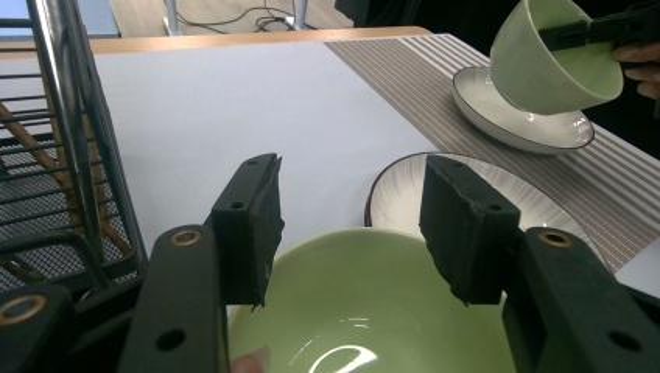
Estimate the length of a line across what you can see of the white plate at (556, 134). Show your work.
Physical size ≈ 16.6 cm
Edge pixels: (453, 85), (582, 146)
Apparent size = √((582 - 453)² + (146 - 85)²) = 143 px
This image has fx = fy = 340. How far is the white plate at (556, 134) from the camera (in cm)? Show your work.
Depth = focal length · physical size / apparent size = 340 · 16.6 / 143 = 39.5 cm
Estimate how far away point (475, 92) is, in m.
0.462
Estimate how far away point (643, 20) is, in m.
0.289
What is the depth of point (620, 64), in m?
0.314
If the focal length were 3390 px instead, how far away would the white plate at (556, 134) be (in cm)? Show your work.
Depth = focal length · physical size / apparent size = 3390 · 16.6 / 143 = 393.5 cm
